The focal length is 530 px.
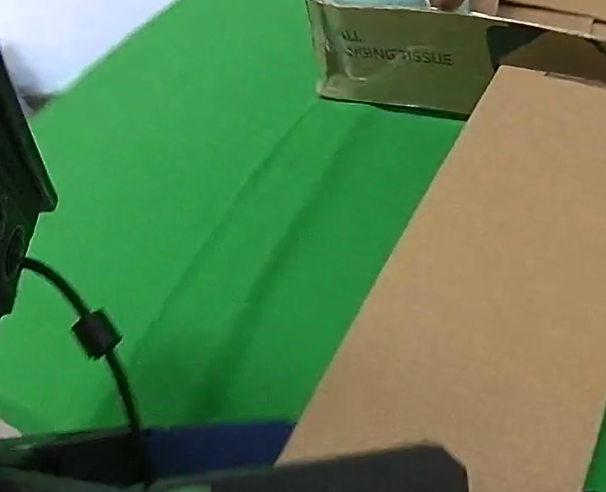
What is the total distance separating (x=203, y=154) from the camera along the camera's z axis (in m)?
0.33

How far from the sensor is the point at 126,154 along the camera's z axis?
1.209 feet

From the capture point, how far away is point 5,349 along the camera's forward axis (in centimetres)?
27.4

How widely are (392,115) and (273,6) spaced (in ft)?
0.88

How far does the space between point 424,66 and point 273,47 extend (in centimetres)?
18.9

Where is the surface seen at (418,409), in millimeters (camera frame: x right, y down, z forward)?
(30, 43, 132)

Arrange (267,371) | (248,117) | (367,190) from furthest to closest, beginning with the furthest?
(248,117) > (367,190) > (267,371)

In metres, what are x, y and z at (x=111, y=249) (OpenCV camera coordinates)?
(-0.113, -0.001, 0.299)

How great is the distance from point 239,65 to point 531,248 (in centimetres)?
31.9

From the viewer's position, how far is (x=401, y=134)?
0.935ft

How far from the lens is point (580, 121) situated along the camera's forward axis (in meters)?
0.19

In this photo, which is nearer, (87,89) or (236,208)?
(236,208)

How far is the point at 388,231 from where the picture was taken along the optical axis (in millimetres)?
241

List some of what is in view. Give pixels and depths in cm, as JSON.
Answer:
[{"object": "green table", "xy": [203, 142], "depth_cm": 34.2}, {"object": "long flat brown cardboard box", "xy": [514, 306], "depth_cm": 14.5}]

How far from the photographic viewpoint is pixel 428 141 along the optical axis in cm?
27.4

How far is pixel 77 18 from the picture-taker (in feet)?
6.08

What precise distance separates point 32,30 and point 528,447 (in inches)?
96.51

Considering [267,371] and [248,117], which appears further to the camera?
[248,117]
